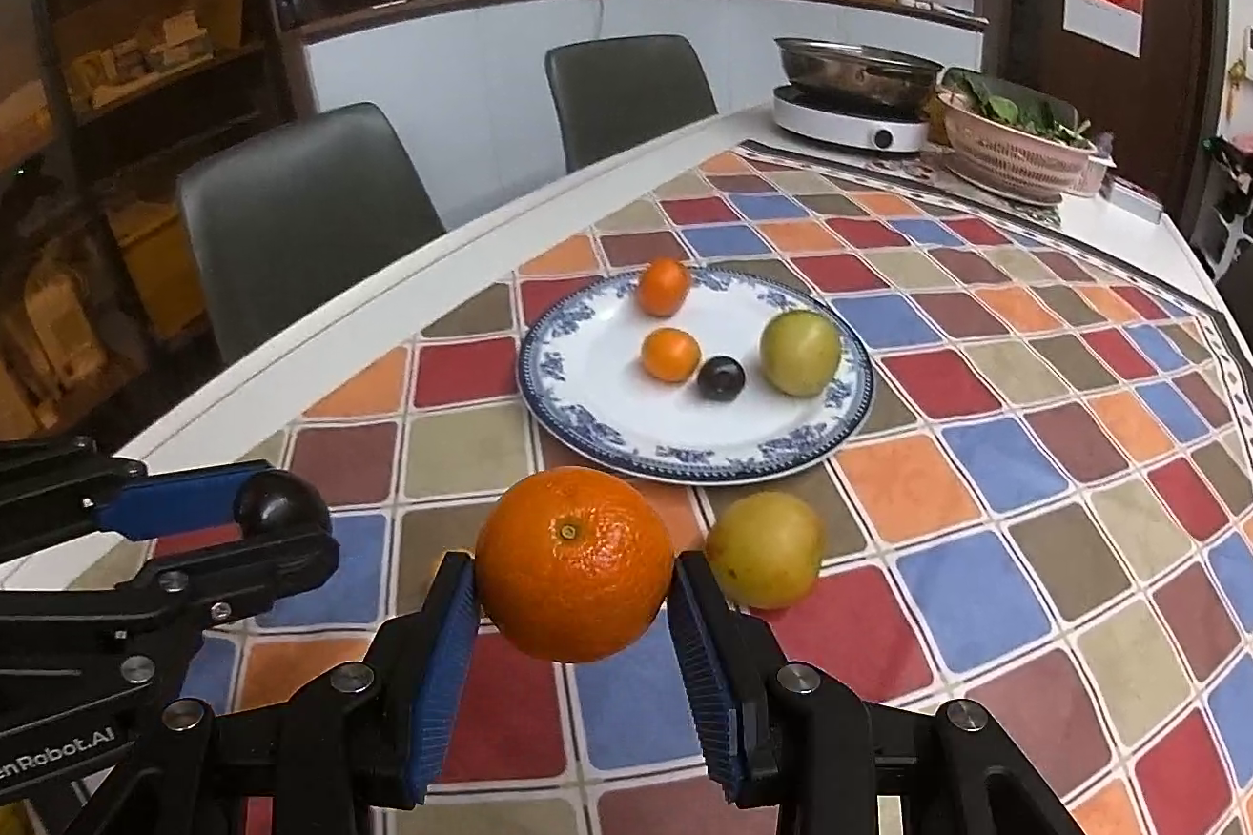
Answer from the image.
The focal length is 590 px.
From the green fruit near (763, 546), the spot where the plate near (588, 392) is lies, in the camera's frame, 6.3 centimeters to the left, 6.3 centimeters up and 13.6 centimeters forward.
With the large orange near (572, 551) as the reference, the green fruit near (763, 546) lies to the right in the picture.
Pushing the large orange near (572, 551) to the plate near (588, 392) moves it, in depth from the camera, farther
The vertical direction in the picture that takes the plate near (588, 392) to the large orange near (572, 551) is down.
